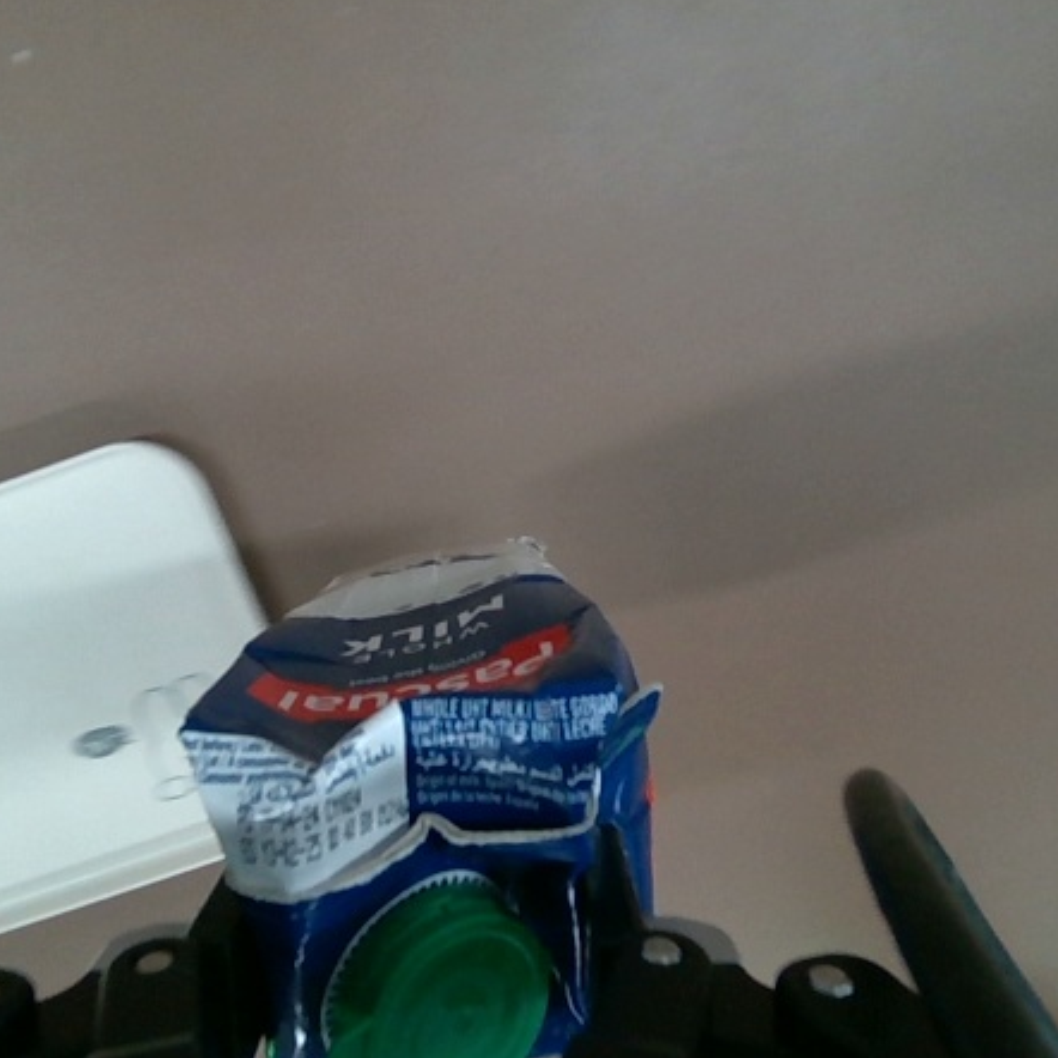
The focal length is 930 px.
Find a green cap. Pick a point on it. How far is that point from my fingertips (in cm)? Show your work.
Where the fingertips would meet: pixel (430, 867), depth ≈ 16.4 cm
Green cap: pixel (441, 987), depth ≈ 12.2 cm
Ahead = object depth − fingertip depth = 12.2 − 16.4 = -4.2 cm
Right of the fingertips ≈ 0.4 cm
Down from the fingertips ≈ 0.1 cm
Straight-line distance = √(ahead² + right² + down²) = √((-4.2)² + 0.4² + 0.1²) = 4.2 cm
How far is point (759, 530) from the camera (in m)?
0.455
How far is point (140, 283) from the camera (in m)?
0.398
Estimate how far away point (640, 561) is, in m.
0.455
